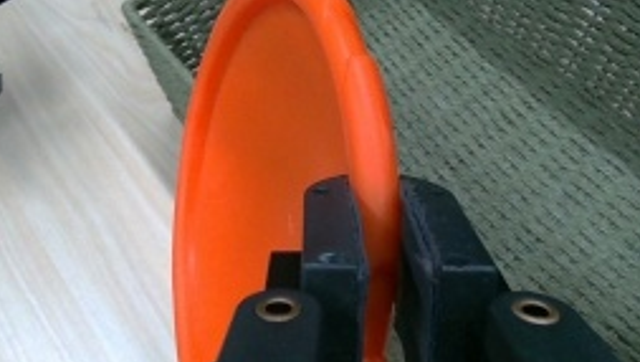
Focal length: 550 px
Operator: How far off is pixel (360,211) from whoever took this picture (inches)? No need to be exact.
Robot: 4
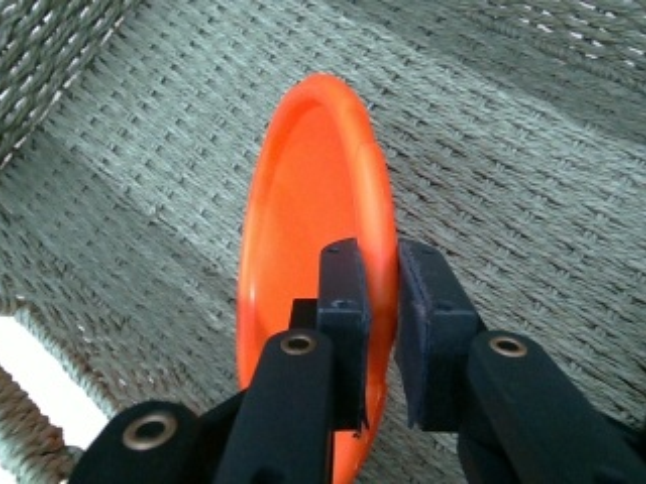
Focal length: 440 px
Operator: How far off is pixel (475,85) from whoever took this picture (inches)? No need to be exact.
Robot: 9
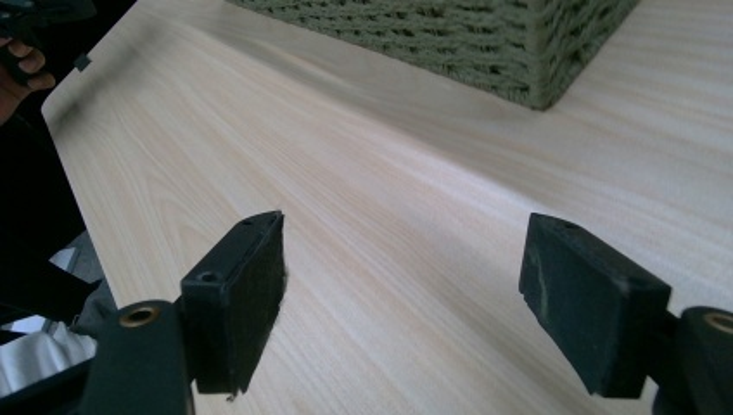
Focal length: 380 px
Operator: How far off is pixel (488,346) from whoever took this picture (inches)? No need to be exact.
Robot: 6
